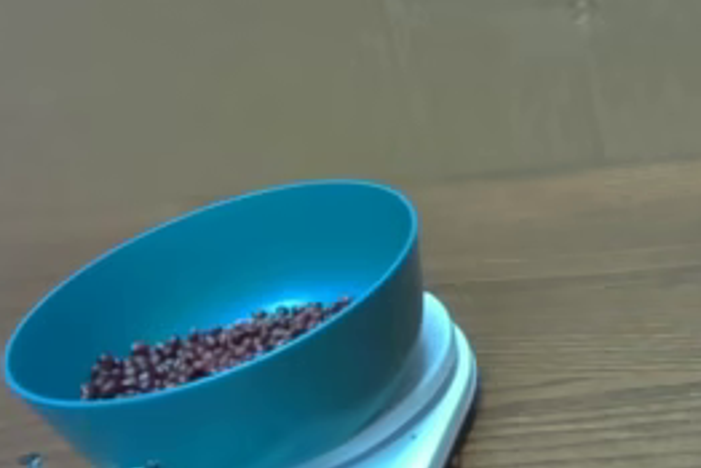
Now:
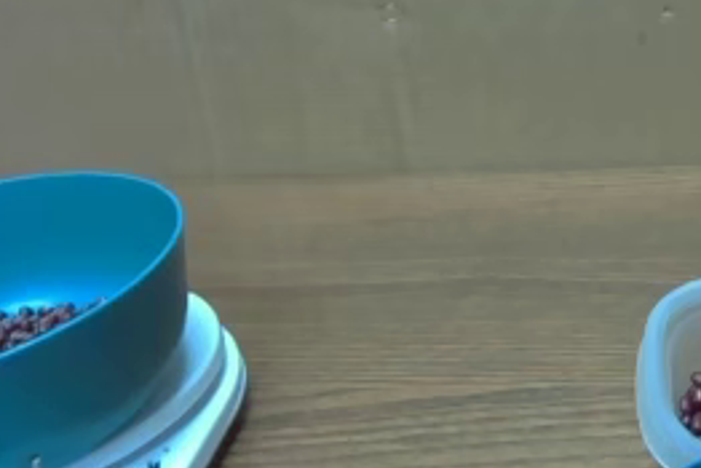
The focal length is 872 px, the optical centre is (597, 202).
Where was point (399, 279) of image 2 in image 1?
[609, 270]
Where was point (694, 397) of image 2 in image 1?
out of view
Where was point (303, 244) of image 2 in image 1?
[514, 240]
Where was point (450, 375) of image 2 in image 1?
[669, 363]
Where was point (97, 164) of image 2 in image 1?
[323, 174]
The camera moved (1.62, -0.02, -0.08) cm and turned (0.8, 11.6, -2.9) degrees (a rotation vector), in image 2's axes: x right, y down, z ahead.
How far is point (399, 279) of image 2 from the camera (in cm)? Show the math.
Same point in image 1: (609, 270)
Lens distortion: small
Without the rotation = (609, 270) rotated by (-0.8, -11.6, 2.9) degrees = (427, 280)
Shift in x = 427 - 399 = 28 px
Pixels from centre = 427 - 597 = -170 px
Depth = (focal length * move right - pixels from centre * move ahead) / shift = (872 * 1.62 - (-170) * (-0.08)) / 28 = (1412.64 - 13.6) / 28 = 1399.04 / 28 = 50.0 cm
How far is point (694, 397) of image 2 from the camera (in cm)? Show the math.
Same point in image 1: out of view, so can't triangulate
Depth by eye ≈ 34.0 cm
